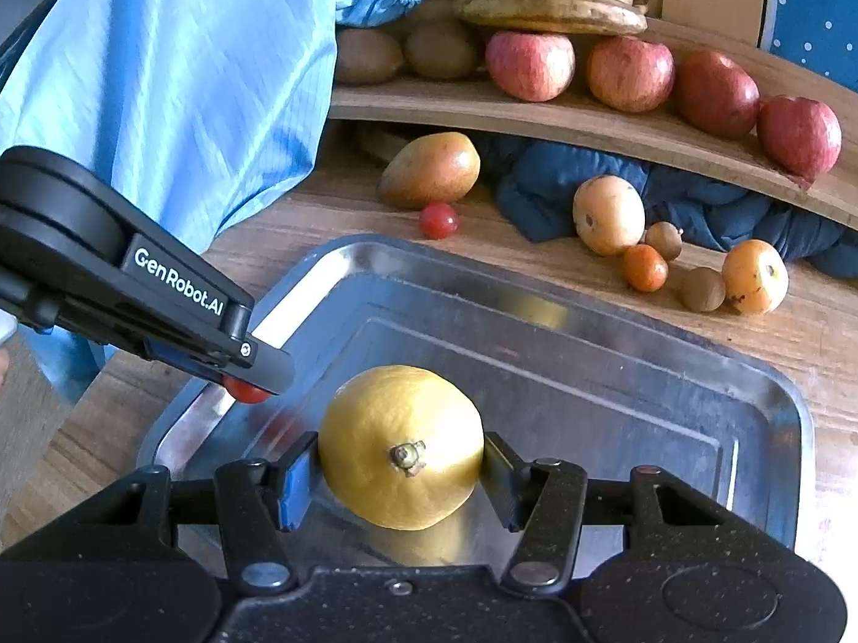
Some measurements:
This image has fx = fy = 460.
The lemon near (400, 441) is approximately 4.7 centimetres in width.
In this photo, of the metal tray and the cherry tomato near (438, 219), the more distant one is the cherry tomato.
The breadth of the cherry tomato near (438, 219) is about 2.5 centimetres.
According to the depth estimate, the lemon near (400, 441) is 11.8 centimetres from the camera.
